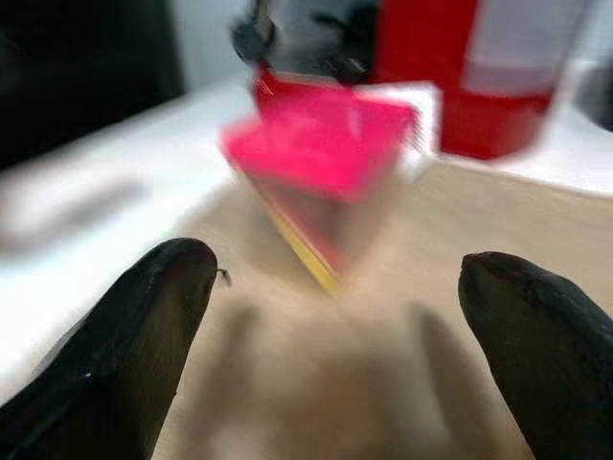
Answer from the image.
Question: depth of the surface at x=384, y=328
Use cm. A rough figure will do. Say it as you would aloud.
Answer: sixteen centimetres

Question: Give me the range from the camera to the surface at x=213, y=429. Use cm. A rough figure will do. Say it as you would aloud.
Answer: twelve centimetres

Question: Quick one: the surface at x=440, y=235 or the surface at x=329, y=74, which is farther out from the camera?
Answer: the surface at x=329, y=74

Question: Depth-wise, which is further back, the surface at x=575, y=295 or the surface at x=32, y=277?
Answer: the surface at x=32, y=277

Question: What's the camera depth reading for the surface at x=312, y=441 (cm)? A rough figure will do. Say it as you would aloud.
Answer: twelve centimetres

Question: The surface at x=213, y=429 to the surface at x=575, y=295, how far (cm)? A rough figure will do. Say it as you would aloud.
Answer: eleven centimetres

